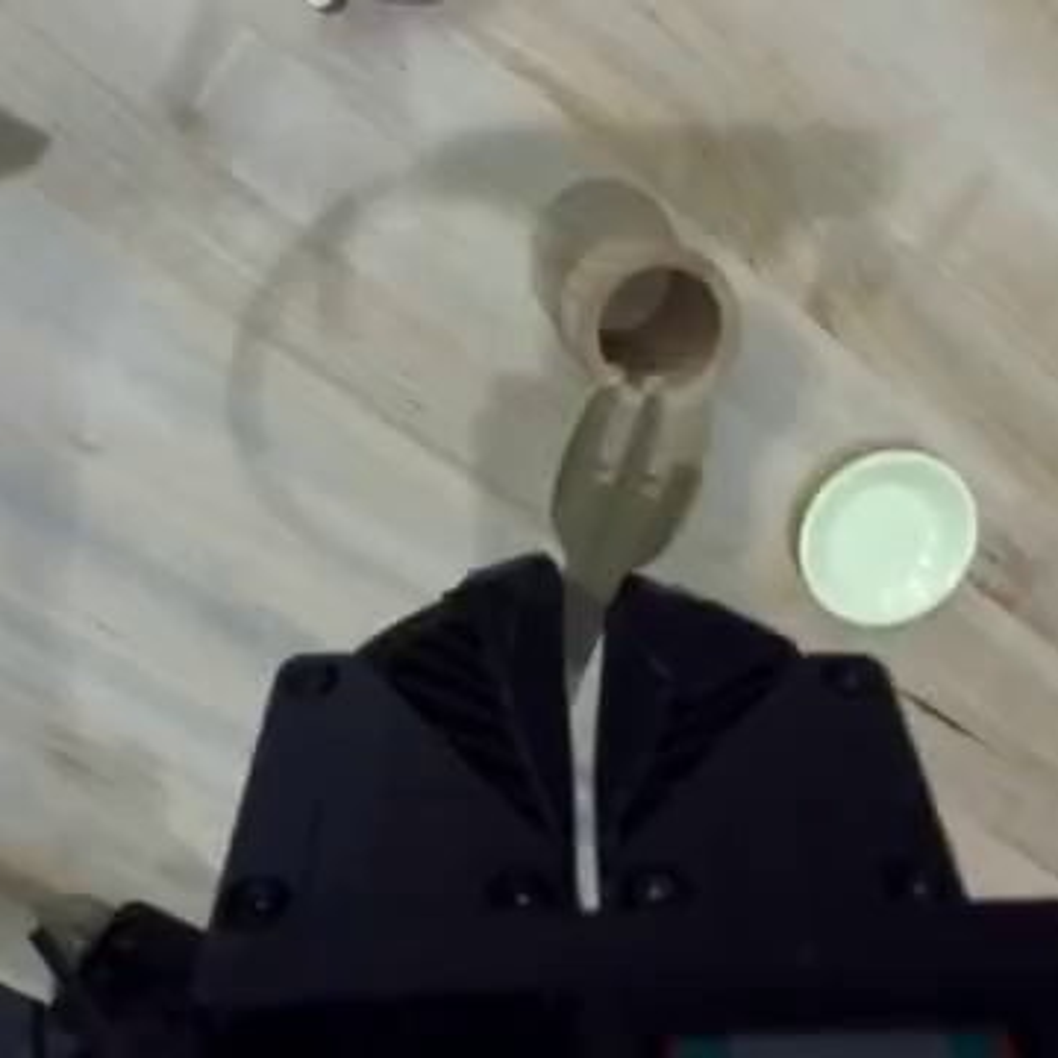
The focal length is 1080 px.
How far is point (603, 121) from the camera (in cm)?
40.5
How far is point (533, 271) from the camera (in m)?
0.419
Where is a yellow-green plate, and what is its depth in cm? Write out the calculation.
Pixel: (889, 536)
Endpoints: (792, 537), (977, 537)
Span in pixels = 977 - 792 = 185 px
True span: about 8.4 cm
Distance from the camera = focal length * true span / span in pixels = 1080 * 8.4 / 185 = 49.0 cm
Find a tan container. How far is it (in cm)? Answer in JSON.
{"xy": [645, 304], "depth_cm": 39.9}
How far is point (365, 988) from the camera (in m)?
0.095
